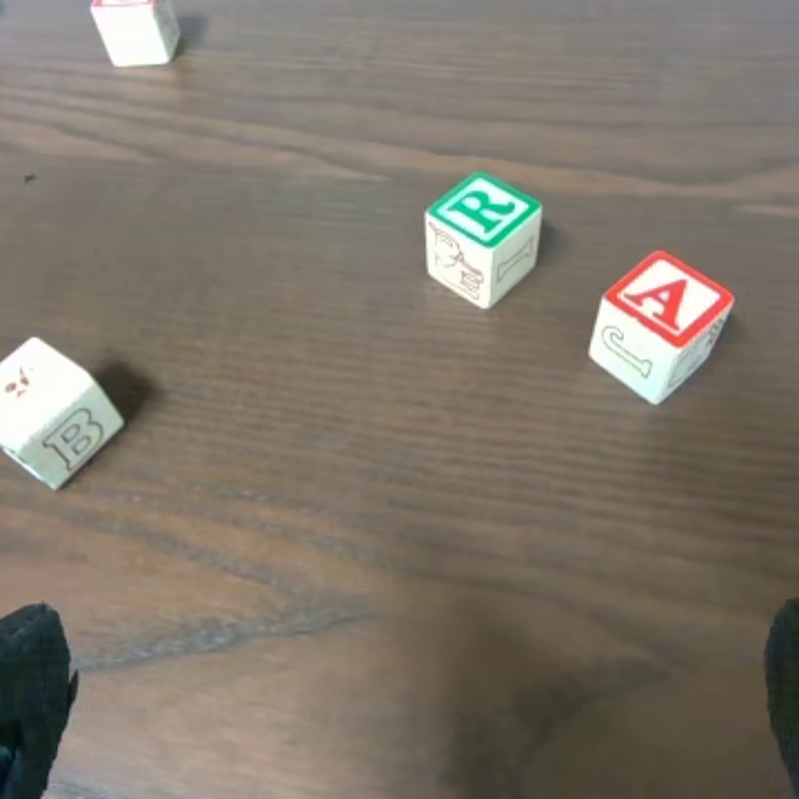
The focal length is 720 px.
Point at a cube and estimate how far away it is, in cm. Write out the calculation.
Pixel: (41, 407)
Opposite edges: (3, 448), (83, 368)
Apparent size = √((83 - 3)² + (448 - 368)²) = 113 px
True size ≈ 3.2 cm
Depth = focal length × true size / apparent size = 720 × 3.2 / 113 = 20.4 cm
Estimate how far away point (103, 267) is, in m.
0.283
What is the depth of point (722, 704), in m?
0.183
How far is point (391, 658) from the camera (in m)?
0.194
